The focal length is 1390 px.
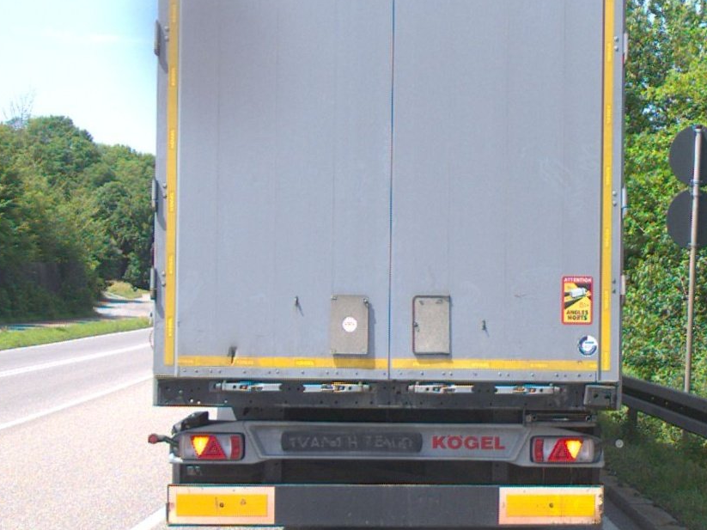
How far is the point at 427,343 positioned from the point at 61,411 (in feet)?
42.5

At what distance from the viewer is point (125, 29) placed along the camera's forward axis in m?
7.37

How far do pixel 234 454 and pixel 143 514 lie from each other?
2.76 metres

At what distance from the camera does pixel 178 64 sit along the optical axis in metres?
7.52

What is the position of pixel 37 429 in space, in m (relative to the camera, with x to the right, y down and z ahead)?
(-3.78, 1.90, 16.92)

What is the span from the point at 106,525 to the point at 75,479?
276 centimetres

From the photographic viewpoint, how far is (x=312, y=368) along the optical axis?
7519 mm

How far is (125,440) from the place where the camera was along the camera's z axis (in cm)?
1561

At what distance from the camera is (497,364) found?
742 centimetres

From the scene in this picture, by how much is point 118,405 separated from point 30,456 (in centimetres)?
702

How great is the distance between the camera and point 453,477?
8748 mm

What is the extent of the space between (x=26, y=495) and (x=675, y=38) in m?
21.9

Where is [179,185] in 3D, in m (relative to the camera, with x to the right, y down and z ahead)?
(-0.92, -0.40, 7.50)

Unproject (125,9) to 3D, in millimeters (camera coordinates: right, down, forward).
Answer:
(-1181, -1267, 7393)

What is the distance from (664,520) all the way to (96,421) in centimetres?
1041

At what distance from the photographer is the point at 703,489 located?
34.5 feet

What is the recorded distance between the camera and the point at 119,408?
2047 cm

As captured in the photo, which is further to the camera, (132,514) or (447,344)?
(132,514)

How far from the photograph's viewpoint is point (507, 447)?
25.2 ft
